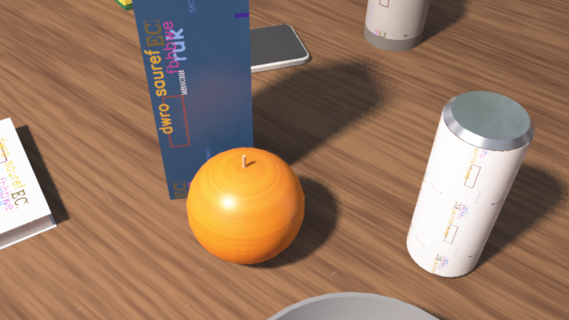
<question>Which is closer to where the photo was taken from, pixel column 547, row 263 or pixel column 447, row 204?</question>
<answer>Pixel column 447, row 204.</answer>
<question>What distance is the can near column 467, row 180 from the camera at?</question>
<answer>0.325 m.</answer>
<question>the depth at pixel column 454, row 255?</question>
<answer>0.375 m.</answer>
<question>Depth check: is pixel column 22, row 199 in front of pixel column 230, row 234 from the camera's point of view? Reply YES or NO.</question>
<answer>NO.</answer>
<question>Depth of pixel column 32, row 194 from the viewer?</question>
<answer>0.426 m.</answer>
<question>What distance is pixel column 69, row 247 from the camera at?</question>
<answer>0.411 m.</answer>
<question>So how far is pixel column 32, row 194 from the can near column 467, row 180?</question>
<answer>0.321 m.</answer>
